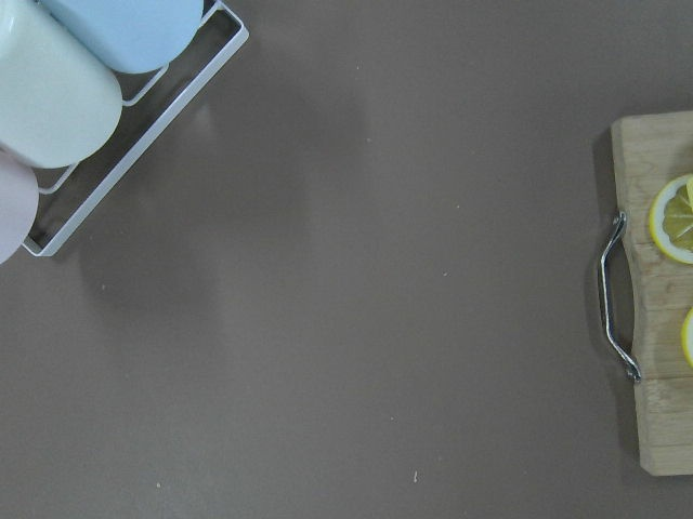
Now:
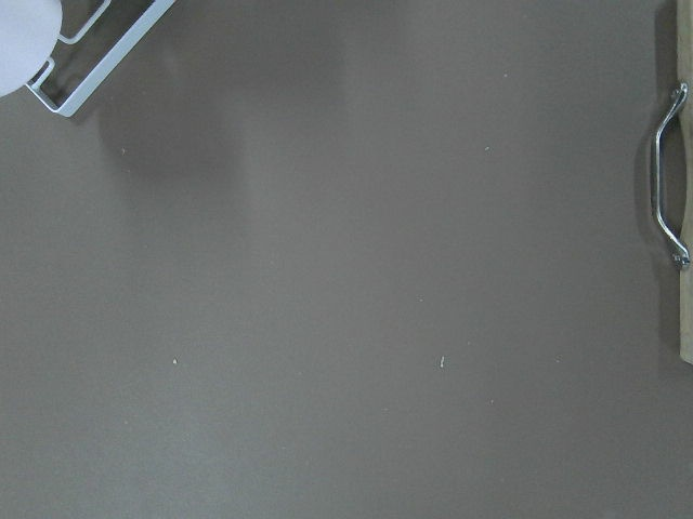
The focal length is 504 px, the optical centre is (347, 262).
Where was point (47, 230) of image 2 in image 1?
[32, 364]
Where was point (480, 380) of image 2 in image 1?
[452, 494]
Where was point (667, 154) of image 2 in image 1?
[613, 275]
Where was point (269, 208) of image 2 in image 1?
[243, 336]
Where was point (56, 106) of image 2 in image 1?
[40, 248]
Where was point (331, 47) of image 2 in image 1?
[296, 185]
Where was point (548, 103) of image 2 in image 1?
[499, 231]
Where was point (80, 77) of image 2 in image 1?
[61, 219]
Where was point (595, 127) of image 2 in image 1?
[544, 252]
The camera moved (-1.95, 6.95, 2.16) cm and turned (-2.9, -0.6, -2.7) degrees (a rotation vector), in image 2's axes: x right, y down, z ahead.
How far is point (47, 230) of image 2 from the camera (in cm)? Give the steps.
Match in image 1: (32, 364)
Lens distortion: small
Corrected for the turn = (32, 364) rotated by (2.9, 0.6, 2.7) degrees = (38, 323)
Parallax in y = 323 - 230 = 93 px
Pixels from centre = 323 - 262 = 61 px
Depth = (focal length * move down - pixels from centre * move ahead) / parallax = (504 * 6.95 - 61 * 2.16) / 93 = (3502.8 - 131.76) / 93 = 3371.04 / 93 = 36.2 cm
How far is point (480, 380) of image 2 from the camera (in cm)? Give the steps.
Match in image 1: (452, 494)
Lens distortion: small
Corrected for the turn = (452, 494) rotated by (2.9, 0.6, 2.7) degrees = (445, 469)
Parallax in y = 469 - 380 = 89 px
Pixels from centre = 469 - 262 = 207 px
Depth = (focal length * move down - pixels from centre * move ahead) / parallax = (504 * 6.95 - 207 * 2.16) / 89 = (3502.8 - 447.12) / 89 = 3055.68 / 89 = 34.3 cm
